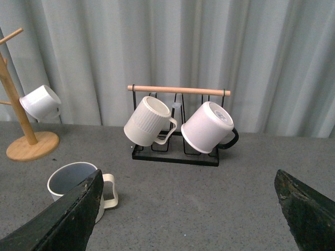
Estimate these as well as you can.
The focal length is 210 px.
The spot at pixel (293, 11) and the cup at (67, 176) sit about 64.8 cm from each other.
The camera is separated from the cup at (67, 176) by 38.2 cm.
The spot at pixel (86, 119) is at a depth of 70.1 cm.
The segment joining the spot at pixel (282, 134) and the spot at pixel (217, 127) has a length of 36.6 cm.
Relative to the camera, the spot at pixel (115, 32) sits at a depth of 55.1 cm.
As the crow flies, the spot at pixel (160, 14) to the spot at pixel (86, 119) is 40.4 cm.
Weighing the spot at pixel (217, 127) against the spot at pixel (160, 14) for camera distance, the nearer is the spot at pixel (217, 127).
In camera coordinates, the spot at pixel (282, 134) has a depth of 68.3 cm.
